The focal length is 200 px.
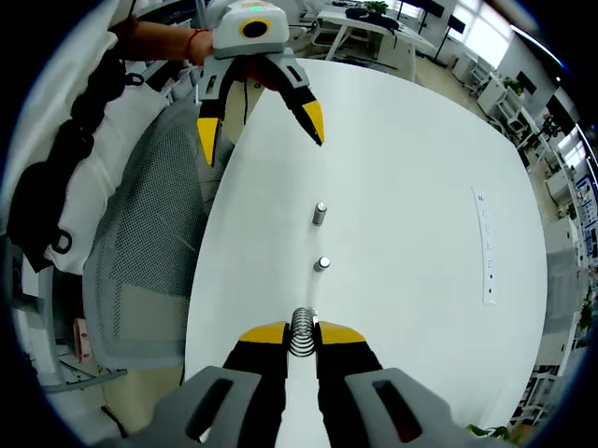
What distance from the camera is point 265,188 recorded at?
336 millimetres

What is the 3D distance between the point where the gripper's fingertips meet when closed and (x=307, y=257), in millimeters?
177

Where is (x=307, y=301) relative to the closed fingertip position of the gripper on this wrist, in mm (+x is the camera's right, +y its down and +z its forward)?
(4, 43, 156)

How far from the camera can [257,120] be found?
391 mm

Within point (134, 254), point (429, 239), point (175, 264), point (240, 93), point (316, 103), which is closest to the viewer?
point (316, 103)

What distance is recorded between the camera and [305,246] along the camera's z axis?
306 mm

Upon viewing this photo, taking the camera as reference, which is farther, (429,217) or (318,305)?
(429,217)

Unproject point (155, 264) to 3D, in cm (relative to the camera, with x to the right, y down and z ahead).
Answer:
(-24.2, 5.5, 25.5)

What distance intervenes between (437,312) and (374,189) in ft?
0.858

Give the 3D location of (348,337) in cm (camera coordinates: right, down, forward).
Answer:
(2.3, 5.2, 8.5)

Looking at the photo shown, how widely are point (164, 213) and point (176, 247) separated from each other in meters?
0.064

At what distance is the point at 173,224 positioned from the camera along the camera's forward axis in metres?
0.289

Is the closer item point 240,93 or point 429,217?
point 429,217

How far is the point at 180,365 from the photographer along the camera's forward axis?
236mm

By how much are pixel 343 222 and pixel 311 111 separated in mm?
189

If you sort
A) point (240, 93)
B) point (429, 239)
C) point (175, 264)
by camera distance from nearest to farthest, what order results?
1. point (175, 264)
2. point (429, 239)
3. point (240, 93)

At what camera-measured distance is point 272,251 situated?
0.993ft

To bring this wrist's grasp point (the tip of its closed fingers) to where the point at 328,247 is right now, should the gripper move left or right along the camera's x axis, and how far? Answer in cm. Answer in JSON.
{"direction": "right", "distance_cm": 3.6}

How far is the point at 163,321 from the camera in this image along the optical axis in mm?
239

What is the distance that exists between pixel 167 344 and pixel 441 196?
1.966 feet

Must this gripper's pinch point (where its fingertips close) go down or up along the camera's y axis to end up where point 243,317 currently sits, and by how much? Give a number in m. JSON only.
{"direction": "down", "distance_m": 0.070}

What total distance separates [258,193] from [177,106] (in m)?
0.224

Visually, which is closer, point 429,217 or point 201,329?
point 201,329

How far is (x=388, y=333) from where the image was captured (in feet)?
0.871

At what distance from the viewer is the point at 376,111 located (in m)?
0.418

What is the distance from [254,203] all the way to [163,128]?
0.216 meters

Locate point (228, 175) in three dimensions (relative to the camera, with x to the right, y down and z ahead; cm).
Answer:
(-14.0, -10.6, 34.4)
